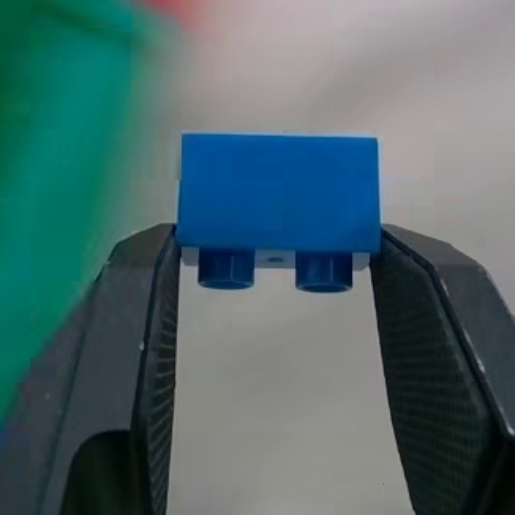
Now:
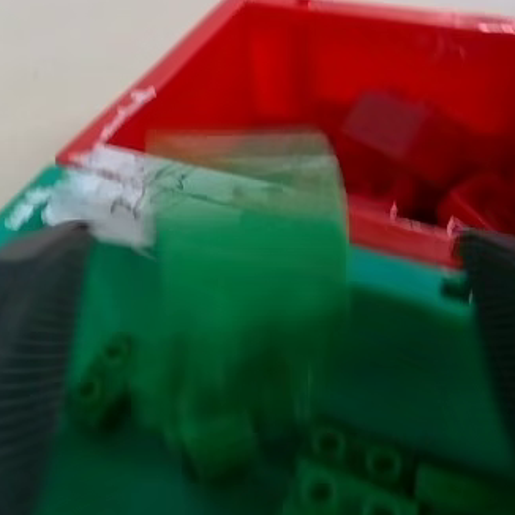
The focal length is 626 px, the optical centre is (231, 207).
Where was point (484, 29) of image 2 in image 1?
out of view
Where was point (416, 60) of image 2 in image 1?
out of view
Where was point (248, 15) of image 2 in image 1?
out of view
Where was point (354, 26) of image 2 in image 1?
out of view
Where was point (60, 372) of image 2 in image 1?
on the gripper
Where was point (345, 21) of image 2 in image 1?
out of view
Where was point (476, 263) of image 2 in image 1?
on the gripper
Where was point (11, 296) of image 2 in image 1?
on the gripper
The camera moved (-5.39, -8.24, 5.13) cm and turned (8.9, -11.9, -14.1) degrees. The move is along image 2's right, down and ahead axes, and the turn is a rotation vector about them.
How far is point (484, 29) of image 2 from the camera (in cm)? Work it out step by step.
In image 1: out of view, so can't triangulate
Estimated depth ≈ 21.8 cm
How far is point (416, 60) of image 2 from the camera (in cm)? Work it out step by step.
In image 1: out of view, so can't triangulate
Estimated depth ≈ 23.6 cm
